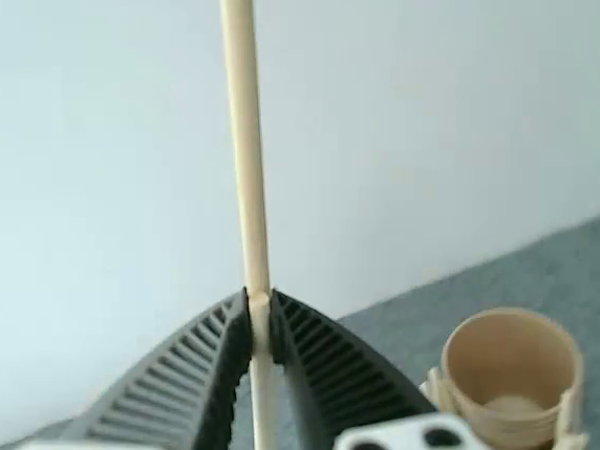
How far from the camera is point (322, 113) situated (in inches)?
19.13

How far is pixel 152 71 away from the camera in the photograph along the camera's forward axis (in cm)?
44.5

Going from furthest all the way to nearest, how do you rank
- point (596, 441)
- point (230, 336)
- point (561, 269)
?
point (561, 269) > point (596, 441) > point (230, 336)

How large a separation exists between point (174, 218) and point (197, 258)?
63mm

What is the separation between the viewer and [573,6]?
1.461 ft

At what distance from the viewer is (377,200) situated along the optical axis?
552mm

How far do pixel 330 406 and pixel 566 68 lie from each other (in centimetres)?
50.8

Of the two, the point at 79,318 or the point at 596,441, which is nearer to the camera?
the point at 596,441

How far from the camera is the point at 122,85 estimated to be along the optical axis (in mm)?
449

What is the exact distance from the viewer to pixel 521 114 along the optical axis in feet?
1.639

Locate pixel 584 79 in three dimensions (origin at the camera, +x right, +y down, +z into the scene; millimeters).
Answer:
(289, -148, 480)

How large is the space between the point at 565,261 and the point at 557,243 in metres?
0.030

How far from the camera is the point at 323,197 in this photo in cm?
54.4

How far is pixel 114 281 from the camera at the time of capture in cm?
58.5

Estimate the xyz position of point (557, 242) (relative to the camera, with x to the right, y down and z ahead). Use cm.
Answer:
(29.1, 2.0, 53.7)

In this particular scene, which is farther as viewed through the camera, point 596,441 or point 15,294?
point 15,294

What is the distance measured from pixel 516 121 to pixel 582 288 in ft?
0.605

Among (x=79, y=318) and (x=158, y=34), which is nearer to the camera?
(x=158, y=34)

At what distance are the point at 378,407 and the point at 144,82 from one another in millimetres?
432

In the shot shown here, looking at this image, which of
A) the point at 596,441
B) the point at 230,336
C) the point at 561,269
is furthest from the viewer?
the point at 561,269

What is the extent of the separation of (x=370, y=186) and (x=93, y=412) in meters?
0.477

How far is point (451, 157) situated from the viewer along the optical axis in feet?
1.725

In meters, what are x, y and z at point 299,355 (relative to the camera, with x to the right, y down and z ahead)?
(0.000, 0.027, 0.101)
